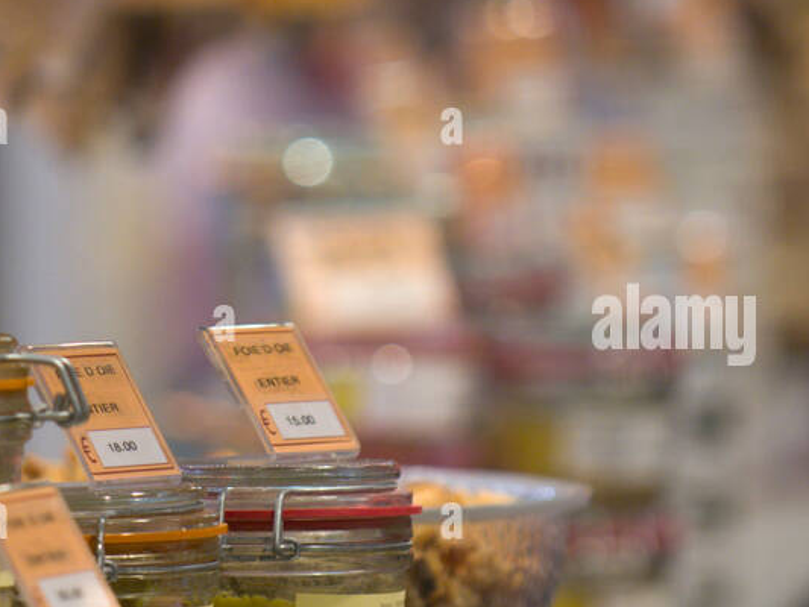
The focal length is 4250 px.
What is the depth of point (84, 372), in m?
1.347
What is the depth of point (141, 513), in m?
1.304
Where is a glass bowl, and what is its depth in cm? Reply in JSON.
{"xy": [480, 592], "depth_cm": 151.8}
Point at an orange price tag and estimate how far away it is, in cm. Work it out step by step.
Position in the image: (281, 389)
Edge pixels: (222, 325), (340, 454)
Apparent size = √((340 - 222)² + (454 - 325)²) = 175 px
True size ≈ 5.8 cm
Depth = focal length · true size / apparent size = 4250 · 5.8 / 175 = 140.9 cm
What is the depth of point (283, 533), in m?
1.347
